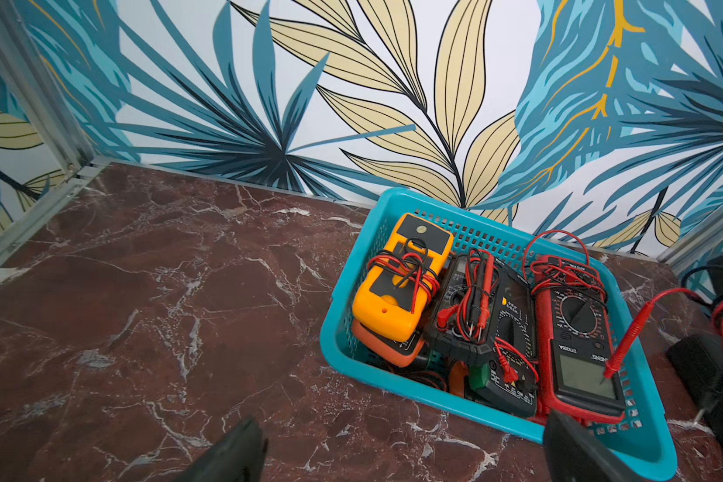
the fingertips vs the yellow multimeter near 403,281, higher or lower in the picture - Lower.
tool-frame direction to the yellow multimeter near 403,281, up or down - Down.
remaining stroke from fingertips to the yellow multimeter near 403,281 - 18.8 centimeters.
